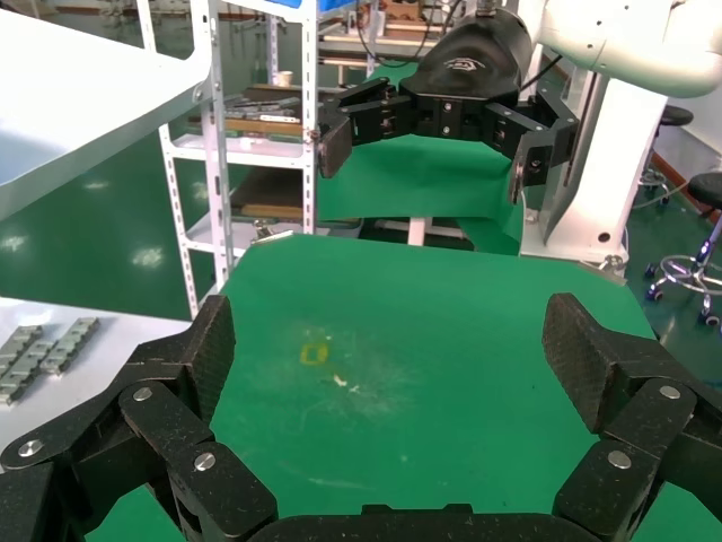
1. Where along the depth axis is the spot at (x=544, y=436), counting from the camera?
approximately 47 centimetres
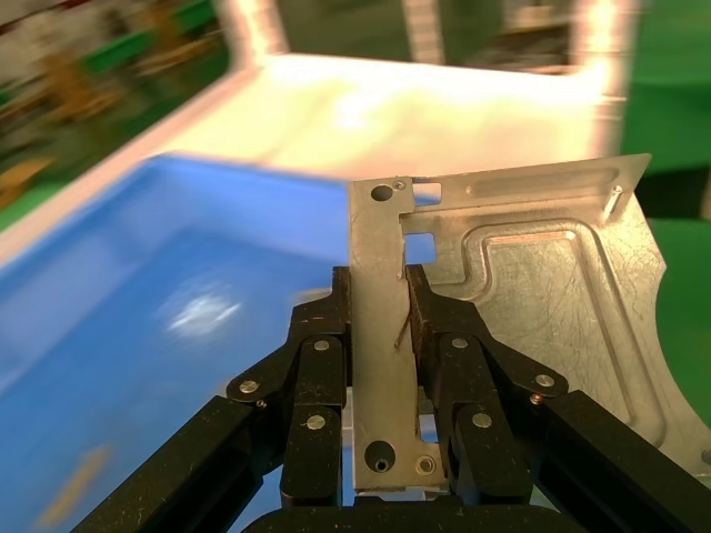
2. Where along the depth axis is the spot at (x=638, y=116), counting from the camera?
approximately 103 centimetres
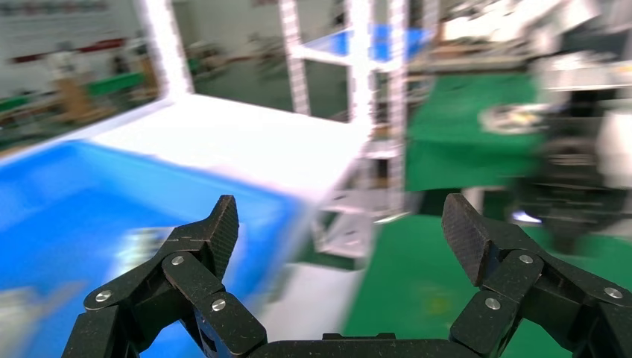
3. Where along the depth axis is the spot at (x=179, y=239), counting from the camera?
approximately 12 centimetres
